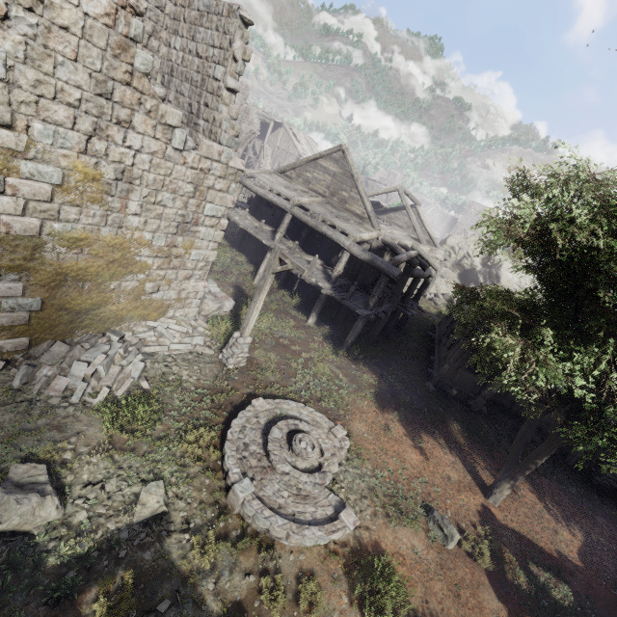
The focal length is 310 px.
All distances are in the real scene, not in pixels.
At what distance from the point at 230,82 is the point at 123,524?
12010 millimetres

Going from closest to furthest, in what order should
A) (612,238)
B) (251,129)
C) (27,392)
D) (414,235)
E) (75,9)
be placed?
(75,9), (612,238), (27,392), (414,235), (251,129)

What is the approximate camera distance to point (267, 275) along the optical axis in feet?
33.0

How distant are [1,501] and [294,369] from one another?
8.78m

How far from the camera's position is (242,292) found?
55.6 feet

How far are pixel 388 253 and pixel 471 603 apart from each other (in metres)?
15.1

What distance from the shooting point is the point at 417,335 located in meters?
21.4

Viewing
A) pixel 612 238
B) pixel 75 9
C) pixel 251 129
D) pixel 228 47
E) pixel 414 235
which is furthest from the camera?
pixel 251 129

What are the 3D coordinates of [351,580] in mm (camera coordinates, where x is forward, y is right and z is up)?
(6648, 925, -5869)

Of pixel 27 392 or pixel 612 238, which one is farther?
pixel 27 392

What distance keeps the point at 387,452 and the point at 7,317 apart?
11573 mm

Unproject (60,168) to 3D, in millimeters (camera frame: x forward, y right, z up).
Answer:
(6758, -5438, 3073)

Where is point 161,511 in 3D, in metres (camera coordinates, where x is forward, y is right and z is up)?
(6.39, -3.05, -4.21)

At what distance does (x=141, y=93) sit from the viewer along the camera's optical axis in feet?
23.0

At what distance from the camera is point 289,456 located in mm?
8250

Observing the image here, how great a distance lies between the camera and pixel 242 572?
6.18m

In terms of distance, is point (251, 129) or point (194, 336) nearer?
point (194, 336)

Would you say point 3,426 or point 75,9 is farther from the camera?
point 3,426

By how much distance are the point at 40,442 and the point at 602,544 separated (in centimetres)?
1729

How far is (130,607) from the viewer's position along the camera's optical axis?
5.13m

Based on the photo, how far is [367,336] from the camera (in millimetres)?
18062

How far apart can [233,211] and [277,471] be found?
641 inches

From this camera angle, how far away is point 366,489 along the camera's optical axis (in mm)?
8984
